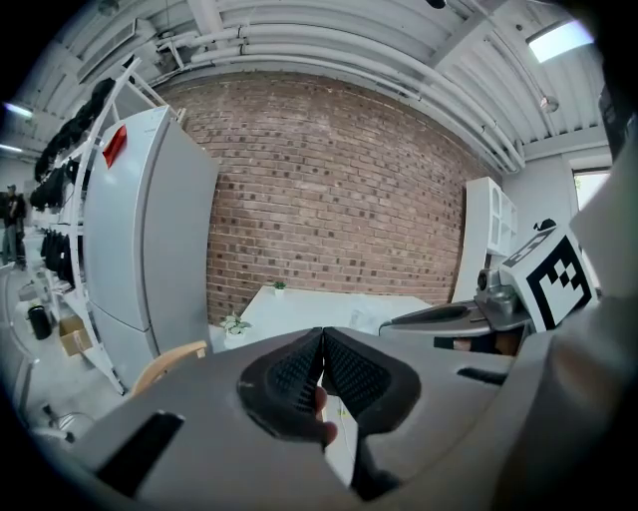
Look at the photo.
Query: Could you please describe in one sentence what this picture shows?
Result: A wide-angle view from a gripper shows its dark textured fingers in front of a room with a brick wall, a white refrigerator, a white table with small plants and exposed pipes along the ceiling.
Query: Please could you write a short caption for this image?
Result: A gripper's view of a bright room with a brick wall.
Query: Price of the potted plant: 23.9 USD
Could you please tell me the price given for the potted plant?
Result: The price given for the potted plant is 23.9 USD.
Query: Is the distance from the camera to the brick wall located at (339, 190) greater than the distance to the point at (181, 263)?
Result: yes
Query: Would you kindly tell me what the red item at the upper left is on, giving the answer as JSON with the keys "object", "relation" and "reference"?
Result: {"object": "red item", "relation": "on", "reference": "white refrigerator"}
